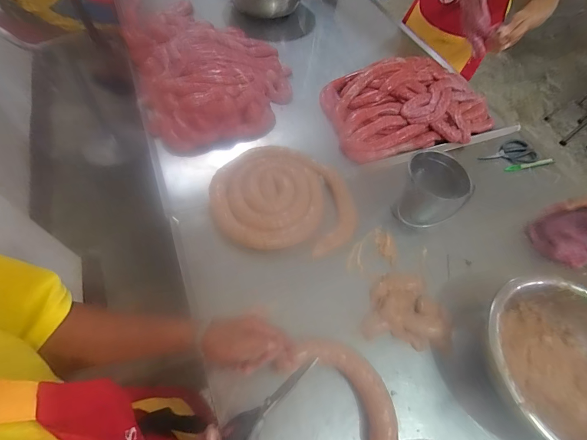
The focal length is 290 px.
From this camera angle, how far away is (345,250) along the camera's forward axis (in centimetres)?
61.4

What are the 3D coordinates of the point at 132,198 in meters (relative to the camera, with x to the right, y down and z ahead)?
(-0.907, -0.118, 1.637)

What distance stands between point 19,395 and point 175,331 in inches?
7.46

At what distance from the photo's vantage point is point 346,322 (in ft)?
1.83

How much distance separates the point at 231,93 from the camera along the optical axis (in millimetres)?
772

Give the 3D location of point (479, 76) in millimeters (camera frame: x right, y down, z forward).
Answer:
(1466, -1134, 2293)

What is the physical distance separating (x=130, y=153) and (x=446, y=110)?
162.7 cm

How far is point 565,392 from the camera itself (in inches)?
19.11

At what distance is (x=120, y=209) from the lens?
1.59m

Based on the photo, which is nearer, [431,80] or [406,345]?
[406,345]

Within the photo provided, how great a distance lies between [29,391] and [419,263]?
0.65m

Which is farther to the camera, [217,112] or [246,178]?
[217,112]

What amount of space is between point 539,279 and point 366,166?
0.42 m

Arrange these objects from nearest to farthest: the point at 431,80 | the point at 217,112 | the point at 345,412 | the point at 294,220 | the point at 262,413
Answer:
the point at 262,413
the point at 345,412
the point at 294,220
the point at 217,112
the point at 431,80

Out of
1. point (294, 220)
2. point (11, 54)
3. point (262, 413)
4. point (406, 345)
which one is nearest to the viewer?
point (262, 413)

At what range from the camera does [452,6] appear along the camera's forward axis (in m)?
1.01

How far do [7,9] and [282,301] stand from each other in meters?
1.55

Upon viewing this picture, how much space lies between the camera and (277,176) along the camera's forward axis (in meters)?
0.68

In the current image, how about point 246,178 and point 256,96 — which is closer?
point 246,178

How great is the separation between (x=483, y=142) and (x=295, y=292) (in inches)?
28.60

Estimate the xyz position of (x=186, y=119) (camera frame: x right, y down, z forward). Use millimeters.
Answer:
(-274, -257, 748)

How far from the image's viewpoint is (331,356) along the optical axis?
489 millimetres

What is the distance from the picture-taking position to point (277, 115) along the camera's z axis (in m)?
0.85
